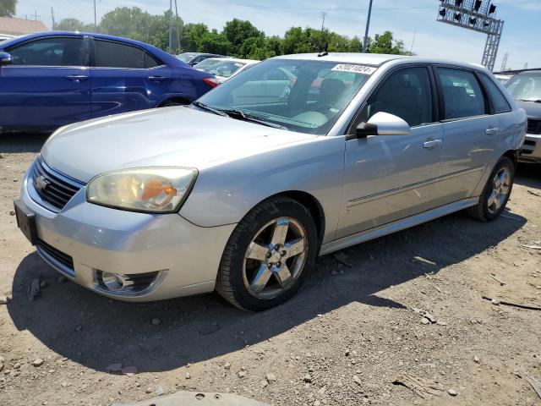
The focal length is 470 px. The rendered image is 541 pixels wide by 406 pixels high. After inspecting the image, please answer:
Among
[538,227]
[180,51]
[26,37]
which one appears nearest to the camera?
[538,227]

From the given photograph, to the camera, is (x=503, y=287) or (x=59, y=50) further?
(x=59, y=50)

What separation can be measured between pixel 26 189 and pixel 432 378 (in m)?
2.59

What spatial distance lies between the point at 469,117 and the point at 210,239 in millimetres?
2900

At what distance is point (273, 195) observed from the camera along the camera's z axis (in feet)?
8.98

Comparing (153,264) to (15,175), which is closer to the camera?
(153,264)

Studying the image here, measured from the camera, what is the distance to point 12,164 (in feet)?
18.5

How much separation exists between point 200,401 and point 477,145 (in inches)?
132

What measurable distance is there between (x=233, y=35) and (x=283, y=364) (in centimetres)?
6176

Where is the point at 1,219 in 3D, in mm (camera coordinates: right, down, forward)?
(-2250, 138, 3943)

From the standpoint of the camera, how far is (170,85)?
7.05 meters

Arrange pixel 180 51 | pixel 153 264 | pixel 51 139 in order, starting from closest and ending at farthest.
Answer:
pixel 153 264
pixel 51 139
pixel 180 51

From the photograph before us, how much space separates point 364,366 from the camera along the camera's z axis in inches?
99.4

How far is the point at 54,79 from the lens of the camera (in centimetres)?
629

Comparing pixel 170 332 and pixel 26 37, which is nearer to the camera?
pixel 170 332

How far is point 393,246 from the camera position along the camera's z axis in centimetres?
416

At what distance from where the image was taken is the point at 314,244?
10.1 ft

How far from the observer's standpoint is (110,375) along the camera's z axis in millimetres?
2287

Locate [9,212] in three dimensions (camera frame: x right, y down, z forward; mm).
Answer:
(-2267, 84, 4102)

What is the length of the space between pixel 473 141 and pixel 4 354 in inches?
152

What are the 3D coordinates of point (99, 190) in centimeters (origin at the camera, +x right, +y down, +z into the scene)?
(-88, -6, 242)

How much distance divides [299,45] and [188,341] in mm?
48627

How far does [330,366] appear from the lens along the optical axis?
8.18 feet
